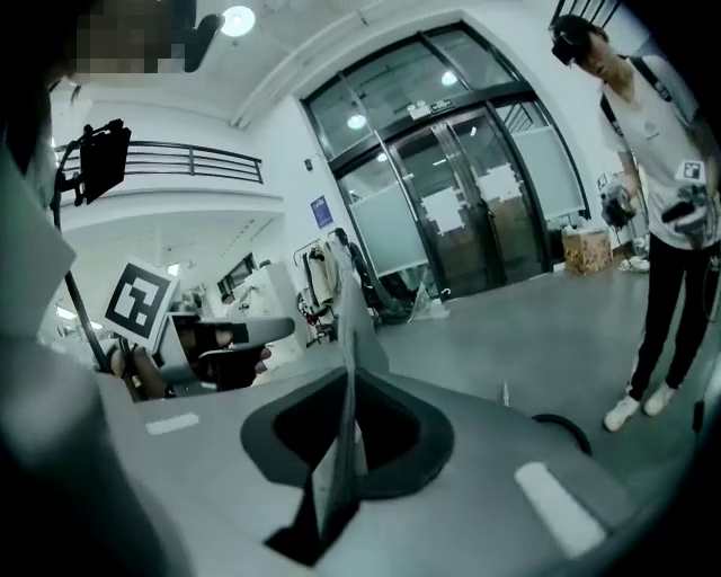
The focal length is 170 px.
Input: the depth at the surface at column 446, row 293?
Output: Roughly 2.14m.
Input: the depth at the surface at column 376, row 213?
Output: Roughly 2.43m.
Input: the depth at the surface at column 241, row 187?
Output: Roughly 2.25m.
